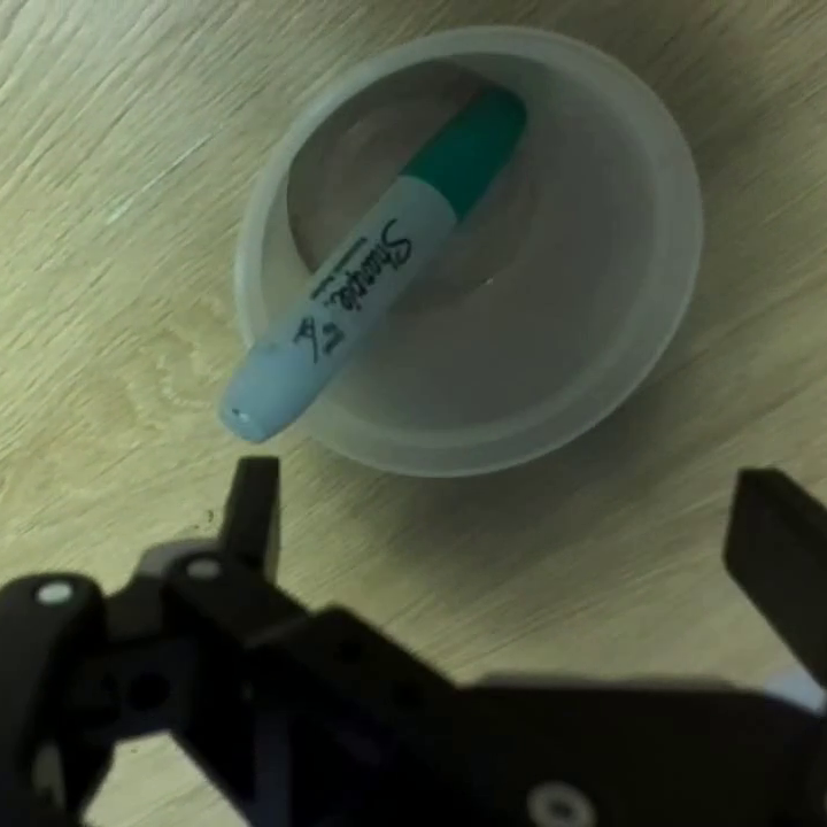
distance the marker at (371, 269) to the translucent cup at (564, 333)	3 inches
the marker distance from viewpoint	9 inches
